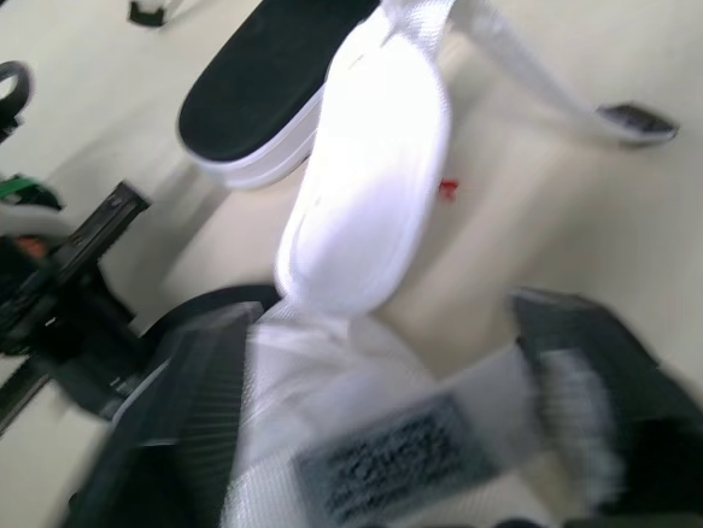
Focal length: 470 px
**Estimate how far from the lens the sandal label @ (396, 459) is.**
I'd estimate 86 millimeters.

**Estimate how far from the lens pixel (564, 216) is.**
I'd estimate 177 millimeters.

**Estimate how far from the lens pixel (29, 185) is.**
I'd estimate 207 millimeters.

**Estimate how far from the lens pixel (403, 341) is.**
I'd estimate 177 millimeters.

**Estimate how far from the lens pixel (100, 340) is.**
I'd estimate 177 millimeters.

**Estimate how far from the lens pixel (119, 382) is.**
I'd estimate 170 millimeters.

